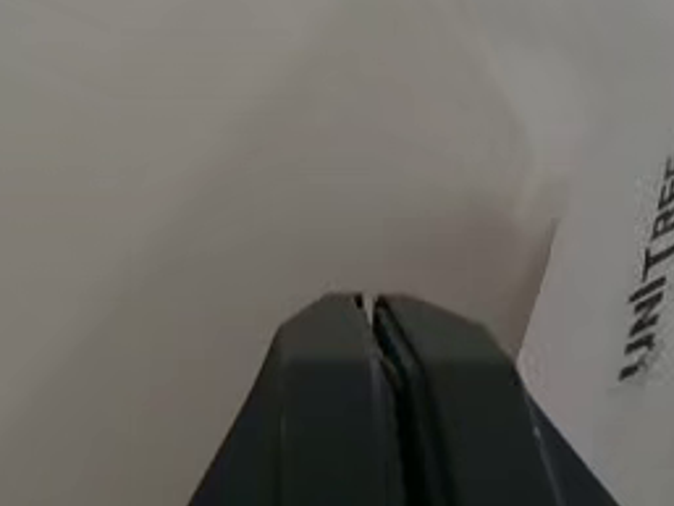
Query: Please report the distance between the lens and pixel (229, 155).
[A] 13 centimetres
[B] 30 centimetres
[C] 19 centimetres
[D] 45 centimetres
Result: C
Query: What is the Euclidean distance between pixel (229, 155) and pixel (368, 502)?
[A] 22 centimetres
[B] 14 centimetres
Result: B
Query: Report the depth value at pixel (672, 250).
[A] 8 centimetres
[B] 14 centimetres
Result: B
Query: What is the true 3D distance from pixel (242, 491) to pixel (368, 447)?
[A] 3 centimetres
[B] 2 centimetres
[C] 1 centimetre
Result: C
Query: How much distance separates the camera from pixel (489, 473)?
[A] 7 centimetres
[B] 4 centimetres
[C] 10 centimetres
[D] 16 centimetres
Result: A
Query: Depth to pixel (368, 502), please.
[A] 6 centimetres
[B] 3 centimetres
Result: A
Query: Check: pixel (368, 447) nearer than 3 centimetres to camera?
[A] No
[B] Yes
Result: A
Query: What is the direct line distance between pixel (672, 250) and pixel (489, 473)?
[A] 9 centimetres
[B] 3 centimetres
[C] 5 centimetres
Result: A
